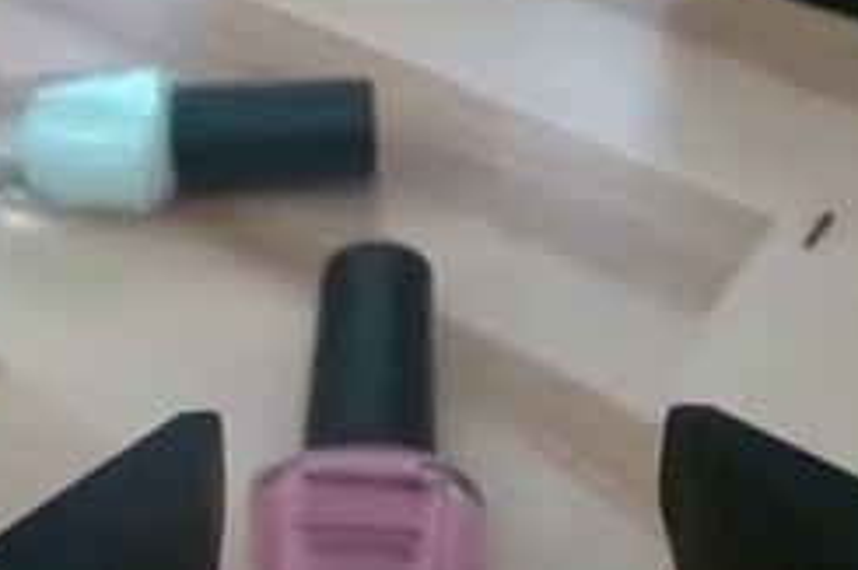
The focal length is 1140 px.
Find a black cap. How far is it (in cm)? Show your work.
Location: (372, 312)
Edge pixels: (316, 346), (432, 346)
Size in pixels = 432 - 316 = 116 px
True size ≈ 1.4 cm
Distance from the camera = focal length × true size / size in pixels = 1140 × 1.4 / 116 = 13.8 cm
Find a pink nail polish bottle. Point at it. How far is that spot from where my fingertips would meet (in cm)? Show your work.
Where the fingertips would meet: pixel (459, 450), depth ≈ 11.0 cm
Pink nail polish bottle: pixel (365, 508), depth ≈ 11.9 cm
Forward = object depth - fingertip depth = 11.9 - 11.0 = 0.9 cm
Right of the fingertips ≈ -0.9 cm
Down from the fingertips ≈ 0.8 cm
Total distance = √(forward² + right² + down²) = √(0.9² + (-0.9)² + 0.8²) = 1.5 cm
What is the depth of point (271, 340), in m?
0.160
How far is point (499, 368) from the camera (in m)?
0.154
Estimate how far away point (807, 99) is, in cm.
18.8
